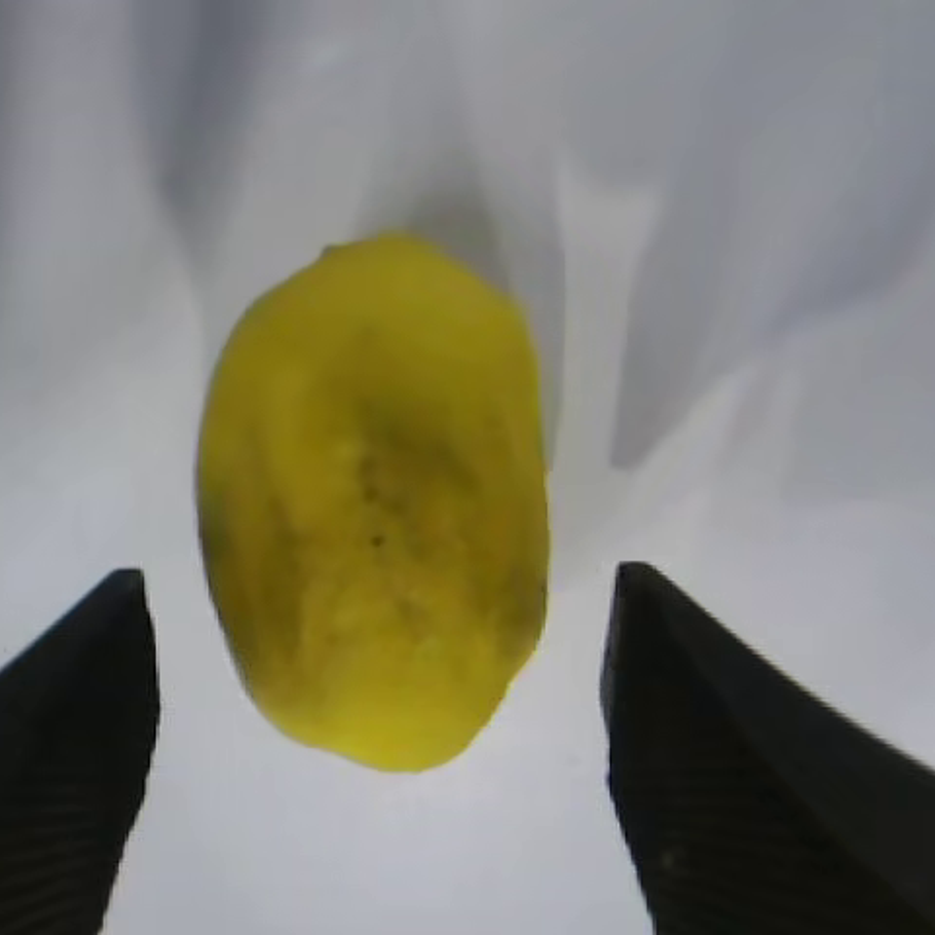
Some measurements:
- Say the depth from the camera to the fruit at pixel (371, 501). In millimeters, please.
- about 109mm
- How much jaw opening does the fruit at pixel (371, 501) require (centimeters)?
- about 4.4cm
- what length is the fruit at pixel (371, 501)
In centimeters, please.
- about 6.9cm
